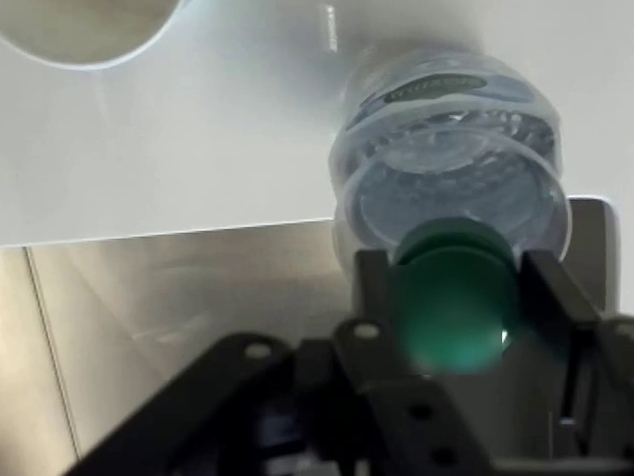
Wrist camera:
A straight line from the spot at pixel (89, 114) to the bottle at (451, 168) would be 254 millimetres long.
Relative to the camera, the green-teal lid at (457, 297) sits at a depth of 161 millimetres.
Measured point to point, the green-teal lid at (457, 297) and the spot at pixel (624, 103) are 264 millimetres apart.
From the lens, the bottle at (451, 168) is about 199 millimetres away.
Seen from the camera, the spot at pixel (89, 114) lies at a depth of 392 millimetres.
The range from the camera to the spot at pixel (277, 55) is 377 millimetres.
The distance from the camera to the spot at pixel (624, 103) is 377 millimetres.
